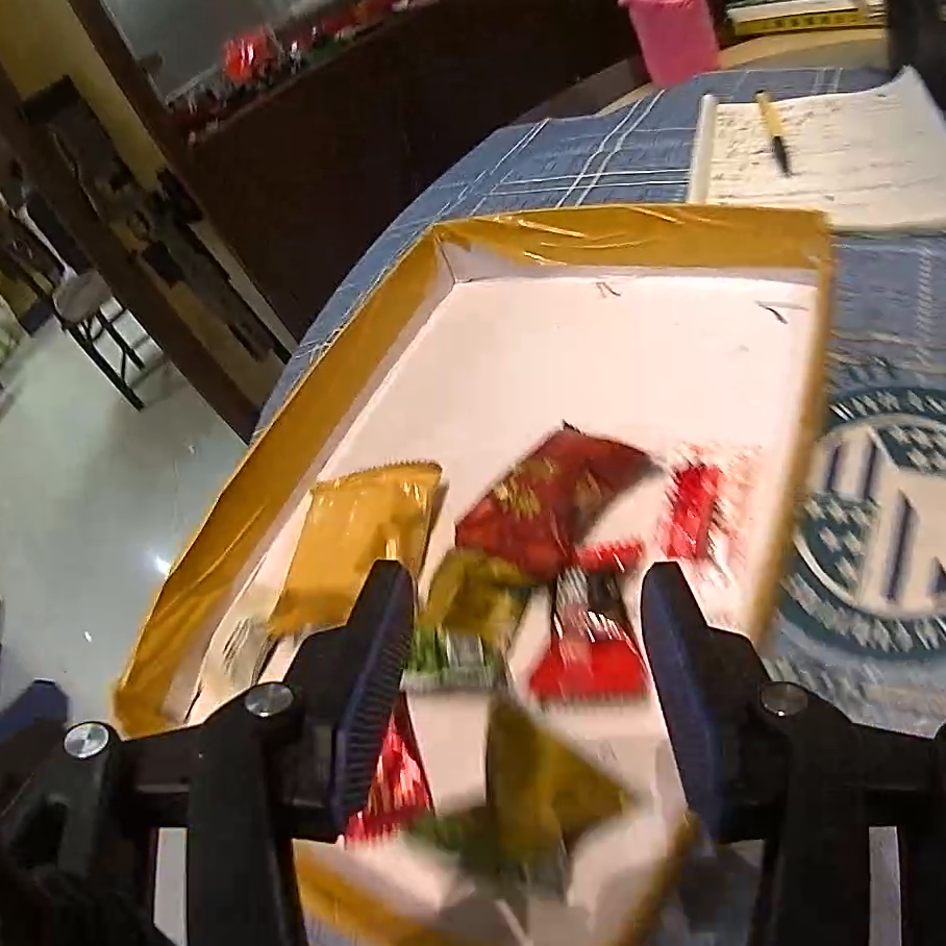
<question>If the screen darkens row by row starting at the bottom, which of the red wrapper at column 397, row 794 or the small red foil snack packet at column 542, row 507 goes dark first?</question>
<answer>the red wrapper</answer>
<question>Moving rightward in the image from the small red foil snack packet at column 542, row 507, is the gripper heading away from or toward the red wrapper?</question>
<answer>away from</answer>
<question>If this photo were flipped top-to-bottom, which side of the small red foil snack packet at column 542, row 507 would the red wrapper be on: left or right?</question>
<answer>left</answer>
